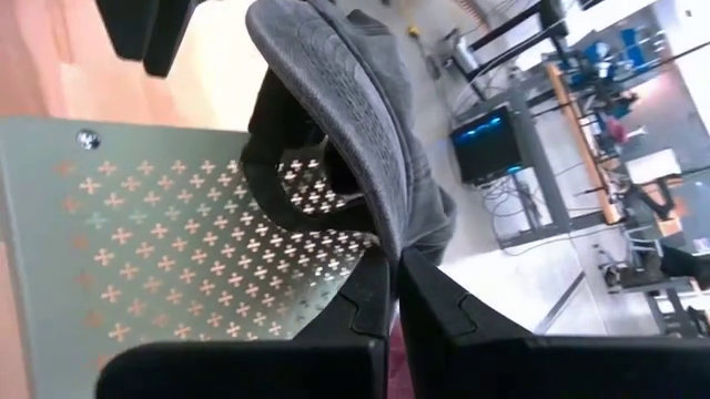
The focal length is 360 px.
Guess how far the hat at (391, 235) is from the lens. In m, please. 0.099 metres
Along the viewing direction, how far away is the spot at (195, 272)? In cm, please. 16.9 centimetres
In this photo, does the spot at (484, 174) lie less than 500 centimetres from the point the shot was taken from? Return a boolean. true
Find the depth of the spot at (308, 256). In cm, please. 19.7 centimetres
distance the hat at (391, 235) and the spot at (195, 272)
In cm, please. 11.4 centimetres
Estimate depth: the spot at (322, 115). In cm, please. 9.2 centimetres
